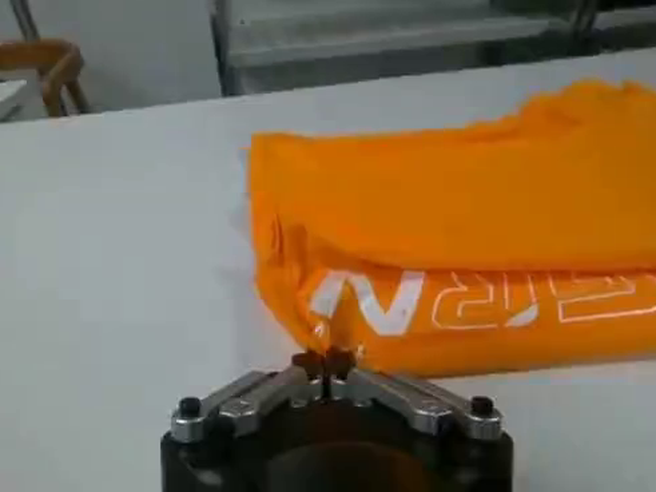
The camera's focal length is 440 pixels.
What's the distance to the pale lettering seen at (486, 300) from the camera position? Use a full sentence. The camera sees the pale lettering seen at (486, 300) at a depth of 25.9 centimetres.
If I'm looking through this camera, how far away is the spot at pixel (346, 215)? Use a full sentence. The spot at pixel (346, 215) is at a depth of 34.3 centimetres.
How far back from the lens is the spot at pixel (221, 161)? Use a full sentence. From the viewpoint of this photo, the spot at pixel (221, 161) is 45.3 centimetres away.
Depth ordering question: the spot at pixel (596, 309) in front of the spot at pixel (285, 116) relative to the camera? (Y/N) Y
